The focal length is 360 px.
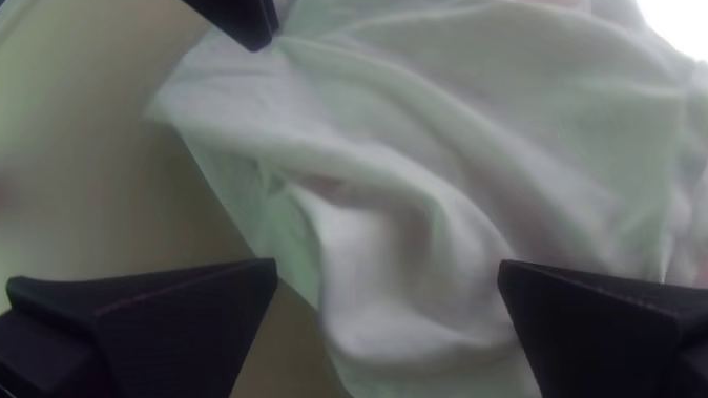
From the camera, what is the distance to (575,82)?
0.429 ft

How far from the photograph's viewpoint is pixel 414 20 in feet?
0.489

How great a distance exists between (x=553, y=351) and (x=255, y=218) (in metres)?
0.147

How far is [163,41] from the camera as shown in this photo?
0.259 meters

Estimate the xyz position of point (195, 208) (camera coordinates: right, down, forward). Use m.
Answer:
(-0.097, 0.007, 0.206)

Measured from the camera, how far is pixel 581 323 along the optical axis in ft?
0.199

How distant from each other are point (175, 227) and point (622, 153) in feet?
0.803

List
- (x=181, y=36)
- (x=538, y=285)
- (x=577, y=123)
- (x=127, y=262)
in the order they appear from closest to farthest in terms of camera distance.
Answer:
(x=538, y=285) < (x=577, y=123) < (x=127, y=262) < (x=181, y=36)

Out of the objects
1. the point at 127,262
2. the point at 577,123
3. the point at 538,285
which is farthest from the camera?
the point at 127,262

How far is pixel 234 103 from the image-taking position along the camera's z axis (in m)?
0.156

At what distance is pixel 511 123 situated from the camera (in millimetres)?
143

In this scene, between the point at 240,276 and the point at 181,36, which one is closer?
the point at 240,276

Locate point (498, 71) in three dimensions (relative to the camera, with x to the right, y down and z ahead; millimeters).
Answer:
(63, -56, 143)

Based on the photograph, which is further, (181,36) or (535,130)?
(181,36)

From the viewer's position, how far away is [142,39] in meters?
0.266

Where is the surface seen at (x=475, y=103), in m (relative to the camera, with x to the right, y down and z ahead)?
(0.052, -0.041, 0.145)

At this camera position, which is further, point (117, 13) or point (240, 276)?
point (117, 13)

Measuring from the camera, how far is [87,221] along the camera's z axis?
21.5cm

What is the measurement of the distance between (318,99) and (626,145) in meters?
0.142

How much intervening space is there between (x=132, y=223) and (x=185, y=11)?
192mm

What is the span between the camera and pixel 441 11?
14.5cm

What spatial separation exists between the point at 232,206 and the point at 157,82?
136 mm

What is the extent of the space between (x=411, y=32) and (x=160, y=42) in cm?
23.1
